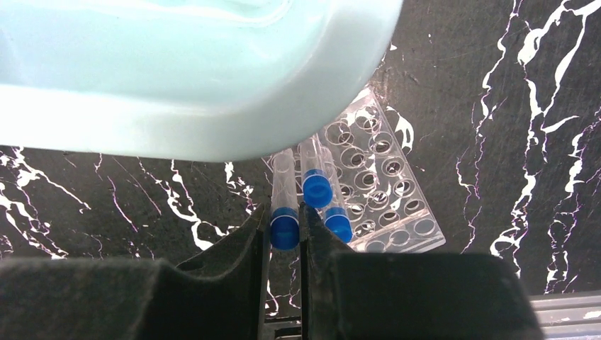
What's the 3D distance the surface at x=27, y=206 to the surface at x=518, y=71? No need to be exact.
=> That's roughly 37 centimeters.
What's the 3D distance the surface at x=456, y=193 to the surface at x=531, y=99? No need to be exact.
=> That's roughly 8 centimeters.
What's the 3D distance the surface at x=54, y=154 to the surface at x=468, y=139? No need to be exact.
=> That's roughly 30 centimeters.
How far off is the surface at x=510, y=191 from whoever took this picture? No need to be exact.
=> Estimated at 24 centimeters.
